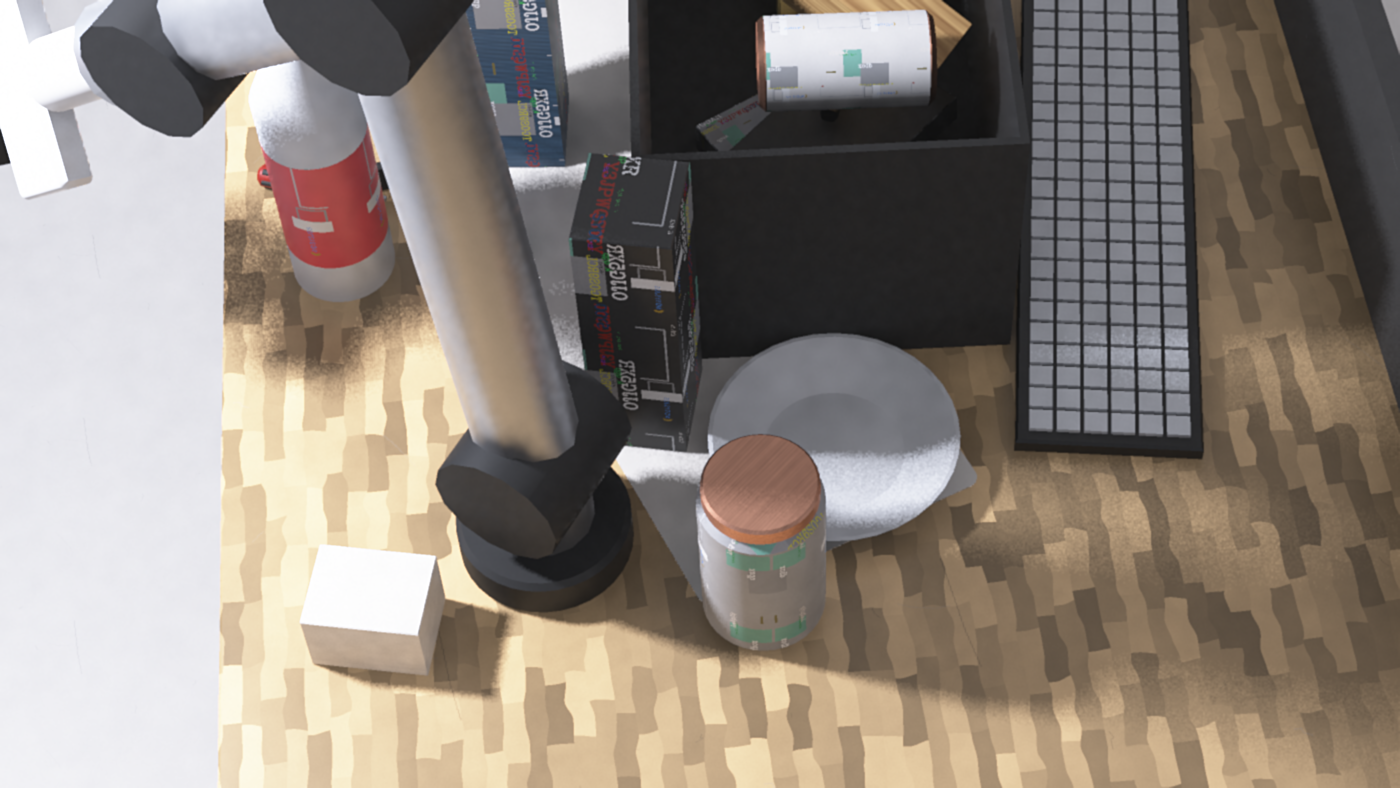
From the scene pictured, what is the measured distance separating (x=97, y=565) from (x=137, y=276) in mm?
380

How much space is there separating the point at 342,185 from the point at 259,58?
1.097 ft

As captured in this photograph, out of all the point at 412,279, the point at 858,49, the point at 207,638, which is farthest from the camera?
the point at 207,638

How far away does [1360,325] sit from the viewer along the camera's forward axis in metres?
1.898

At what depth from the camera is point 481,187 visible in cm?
149.4

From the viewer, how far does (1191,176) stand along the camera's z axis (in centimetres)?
196.6

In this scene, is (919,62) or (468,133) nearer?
(468,133)

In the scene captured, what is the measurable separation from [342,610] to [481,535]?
0.103 meters

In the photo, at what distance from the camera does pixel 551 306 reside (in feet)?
6.345

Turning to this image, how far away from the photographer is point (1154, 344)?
73.79 inches

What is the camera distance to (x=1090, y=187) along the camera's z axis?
196.0 centimetres

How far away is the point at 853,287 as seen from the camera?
6.032 ft

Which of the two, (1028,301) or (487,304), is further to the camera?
(1028,301)

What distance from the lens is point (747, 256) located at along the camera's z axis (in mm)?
1807

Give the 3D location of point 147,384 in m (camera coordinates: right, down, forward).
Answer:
(-0.601, -0.010, 2.874)

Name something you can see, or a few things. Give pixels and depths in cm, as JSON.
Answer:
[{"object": "keyboard", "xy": [1108, 233], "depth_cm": 193.8}, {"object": "plate", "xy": [849, 425], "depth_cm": 185.8}]

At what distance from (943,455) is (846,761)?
0.236 meters

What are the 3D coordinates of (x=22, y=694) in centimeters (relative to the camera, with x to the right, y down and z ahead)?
(-68.1, 30.2, 265.6)
